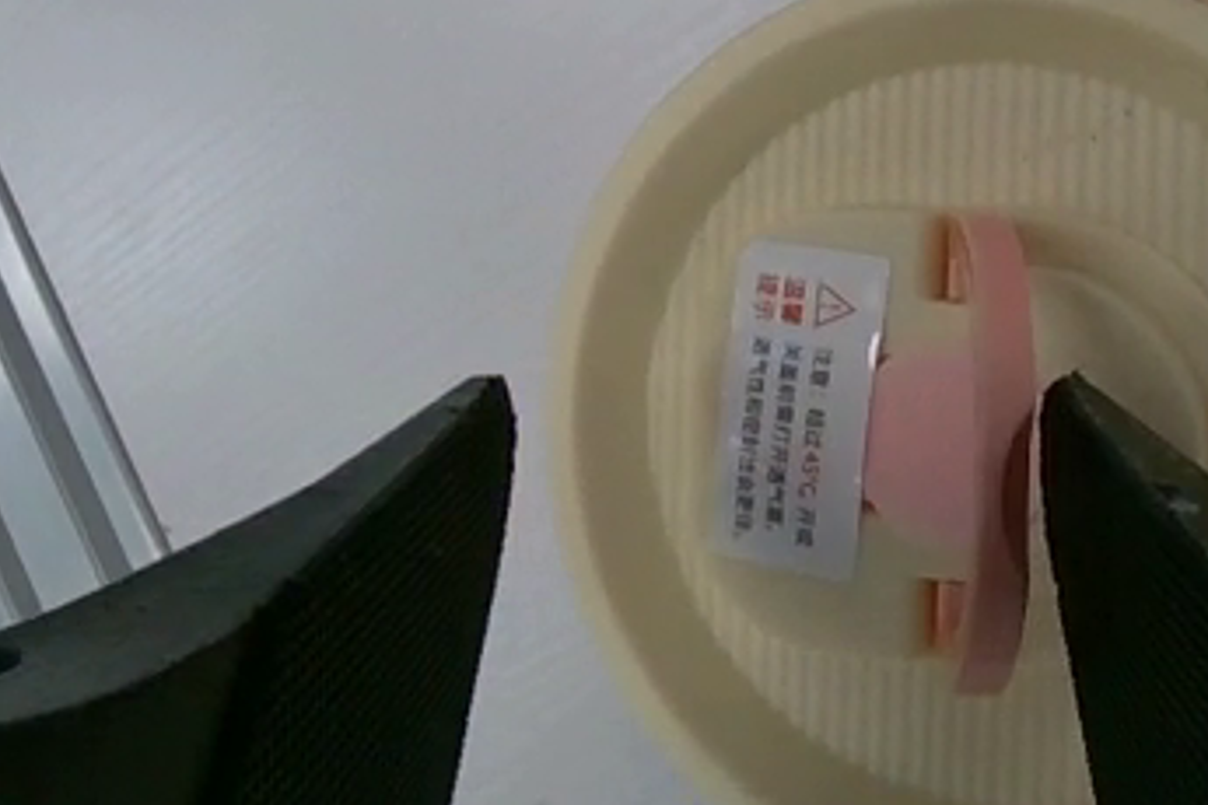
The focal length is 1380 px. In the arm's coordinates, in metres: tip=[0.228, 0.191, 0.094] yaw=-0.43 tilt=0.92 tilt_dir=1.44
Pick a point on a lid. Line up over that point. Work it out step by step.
Lid: pixel (957, 187)
Spot straight below the gripper: (831, 382)
Gap right in the picture ≈ 0.014 m
Gap up in the picture ≈ 0.024 m
Picture right, in the arm's axes = (cos(yaw), sin(yaw)) = (cos(-0.43), sin(-0.43)) = (0.909, -0.417)
Picture up, in the arm's axes = (-sin(yaw), cos(yaw)) = (0.417, 0.909)
Move = gap right · picture right + gap up · picture up = 0.014 · (0.909, -0.417) + 0.024 · (0.417, 0.909) = (0.023, 0.016) m
Goal = tip + move = (0.228, 0.191) + (0.023, 0.016) = (0.251, 0.207) m
Distance to move = √(0.023² + 0.016²) = 0.028 m
Already lined up (within 0.02 m)? 0.028 ≥ 0.02, so no
